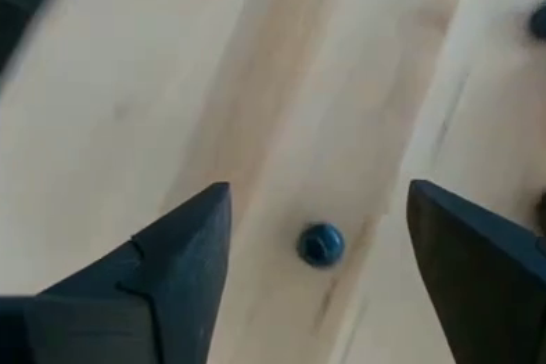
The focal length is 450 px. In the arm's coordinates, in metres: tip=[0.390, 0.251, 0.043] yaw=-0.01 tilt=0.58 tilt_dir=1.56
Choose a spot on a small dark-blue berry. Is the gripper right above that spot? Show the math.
Small dark-blue berry: pixel (322, 242)
Going straight down, the gripper lands at: (316, 214)
Gap right in the image ≈ 0.001 m
Gap up in the image ≈ -0.009 m
Image right, in the arm's axes = (cos(yaw), sin(yaw)) = (cos(-0.01), sin(-0.01)) = (1.000, -0.010)
Image up, in the arm's axes = (-sin(yaw), cos(yaw)) = (0.010, 1.000)
Move = gap right × image right + gap up × image up = 0.001 × (1.000, -0.010) + (-0.009) × (0.010, 1.000) = (0.001, -0.009) m
Target = tip + move = (0.390, 0.251) + (0.001, -0.009) = (0.391, 0.242) m
Length of the move = √(0.001² + (-0.009)²) = 0.009 m
Lined up (within 0.02 m)? 0.009 < 0.02, so yes
